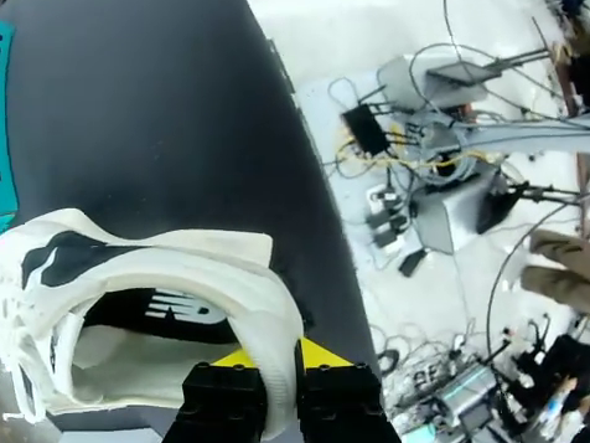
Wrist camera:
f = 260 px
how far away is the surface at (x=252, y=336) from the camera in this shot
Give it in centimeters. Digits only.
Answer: 9.2
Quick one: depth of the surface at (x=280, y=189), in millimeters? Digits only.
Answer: 275
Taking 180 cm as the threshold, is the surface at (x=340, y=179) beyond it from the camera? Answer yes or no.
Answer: No
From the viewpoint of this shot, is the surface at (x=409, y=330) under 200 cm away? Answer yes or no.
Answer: Yes
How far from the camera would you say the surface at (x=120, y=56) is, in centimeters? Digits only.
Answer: 21.9
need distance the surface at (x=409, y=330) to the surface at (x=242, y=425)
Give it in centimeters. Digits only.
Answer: 144.7
